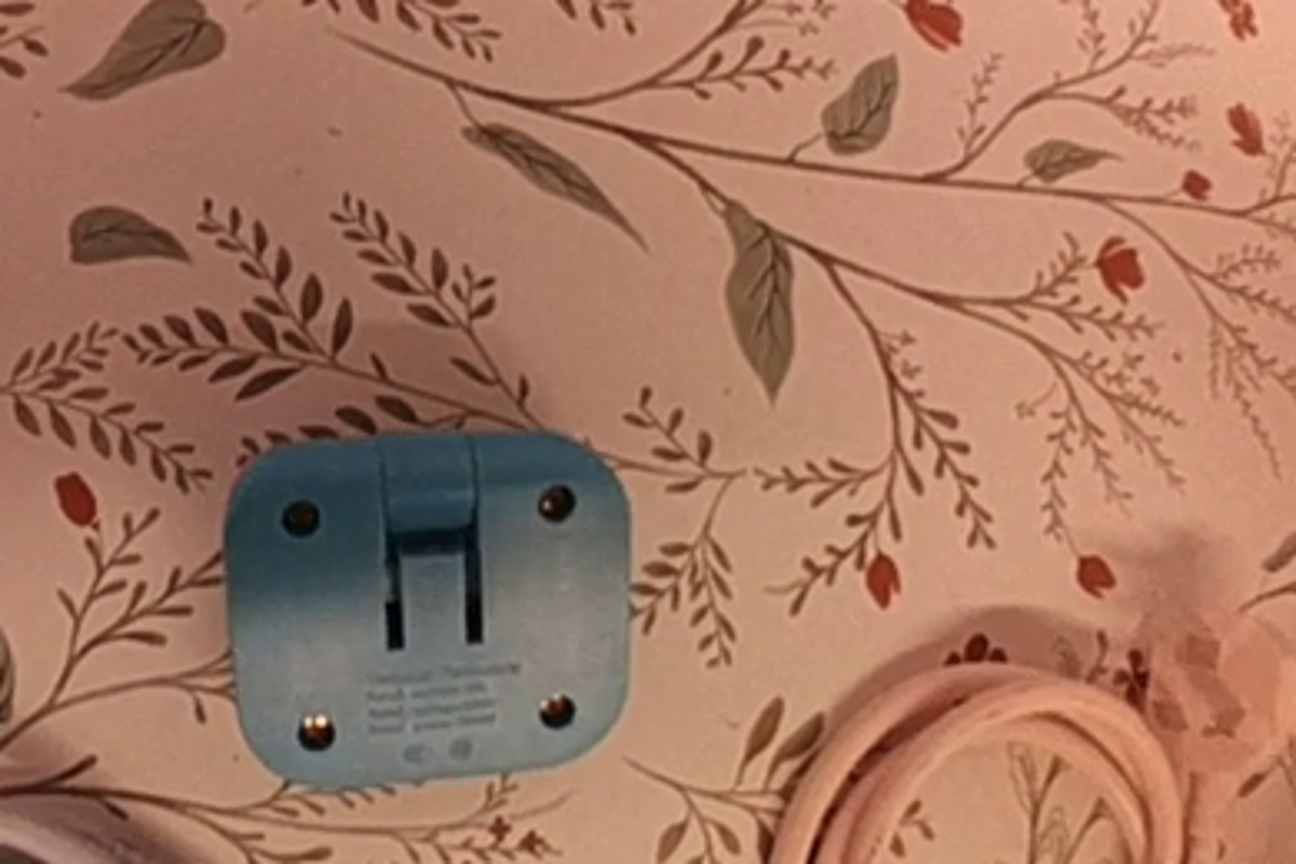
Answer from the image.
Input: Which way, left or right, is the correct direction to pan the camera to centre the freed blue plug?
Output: Left
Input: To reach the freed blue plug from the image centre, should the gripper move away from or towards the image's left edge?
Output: Towards
